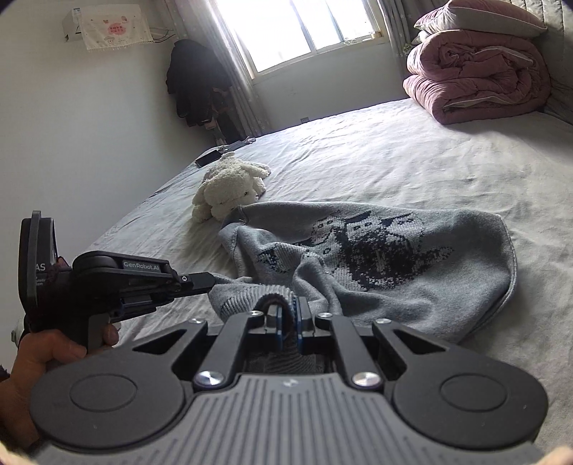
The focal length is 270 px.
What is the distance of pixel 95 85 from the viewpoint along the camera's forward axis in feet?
4.761

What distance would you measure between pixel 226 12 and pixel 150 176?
1.932m

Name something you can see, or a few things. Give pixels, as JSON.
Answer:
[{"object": "dark phone", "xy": [207, 157]}]

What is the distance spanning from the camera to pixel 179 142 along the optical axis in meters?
2.326

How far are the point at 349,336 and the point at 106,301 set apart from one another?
19.2 centimetres

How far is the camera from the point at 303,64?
215.5 cm

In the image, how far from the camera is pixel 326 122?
4.240 feet

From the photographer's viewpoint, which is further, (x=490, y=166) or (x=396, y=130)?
(x=396, y=130)

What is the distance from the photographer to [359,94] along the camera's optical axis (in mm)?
2145

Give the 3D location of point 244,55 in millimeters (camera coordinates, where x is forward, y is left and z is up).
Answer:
(2278, 454, 1894)

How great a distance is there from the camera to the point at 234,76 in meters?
2.245

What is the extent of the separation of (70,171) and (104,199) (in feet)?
1.182

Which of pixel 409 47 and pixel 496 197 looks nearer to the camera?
pixel 496 197

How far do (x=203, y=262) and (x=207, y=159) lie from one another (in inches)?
52.14

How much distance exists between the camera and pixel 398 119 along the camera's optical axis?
0.867 meters

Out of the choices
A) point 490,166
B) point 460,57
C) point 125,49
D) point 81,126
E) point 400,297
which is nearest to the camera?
point 400,297

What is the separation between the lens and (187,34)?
6.821ft

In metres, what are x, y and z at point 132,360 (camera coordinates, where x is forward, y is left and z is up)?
(0.058, 0.042, -0.034)
